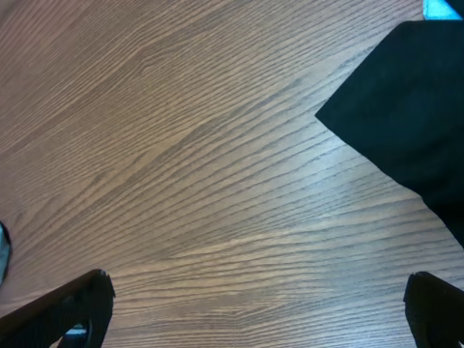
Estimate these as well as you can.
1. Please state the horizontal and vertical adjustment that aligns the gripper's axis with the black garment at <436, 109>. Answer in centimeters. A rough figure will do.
You'd move 13 cm to the right and 2 cm up.
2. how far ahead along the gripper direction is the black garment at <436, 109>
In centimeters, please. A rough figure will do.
Still 15 cm.
